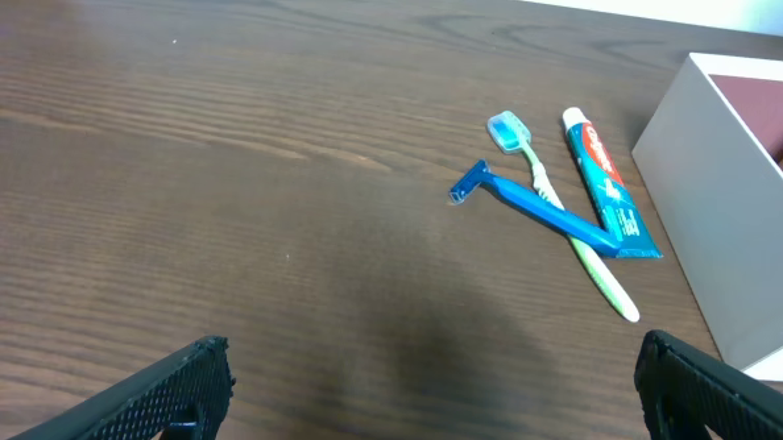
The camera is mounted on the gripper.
remaining stroke from the jaw tips to the box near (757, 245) - 11.9 cm
the box left/right of gripper - right
